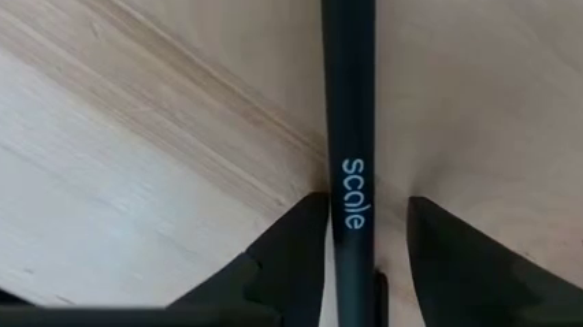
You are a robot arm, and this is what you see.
1. Tell me the sideways distance I'd have to cover to line up with the held pen at column 346, row 52.
0.7 cm left
2. Could you estimate how far the held pen at column 346, row 52 is from the camera?
8.1 cm
